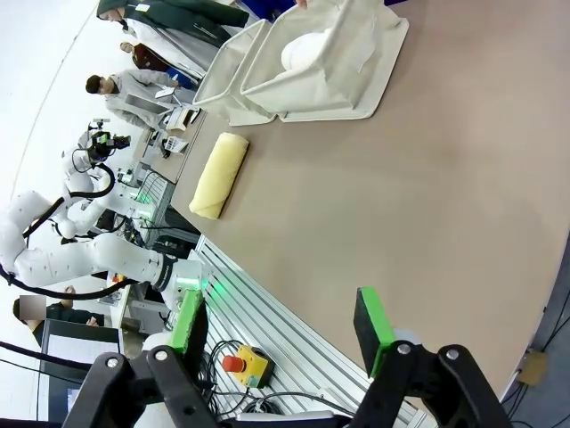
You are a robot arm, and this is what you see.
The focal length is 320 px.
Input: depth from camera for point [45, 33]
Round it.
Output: ~353 centimeters
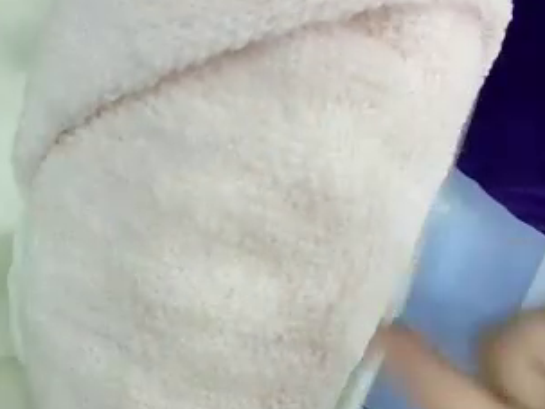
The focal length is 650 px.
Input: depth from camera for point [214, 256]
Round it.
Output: ~9 centimeters
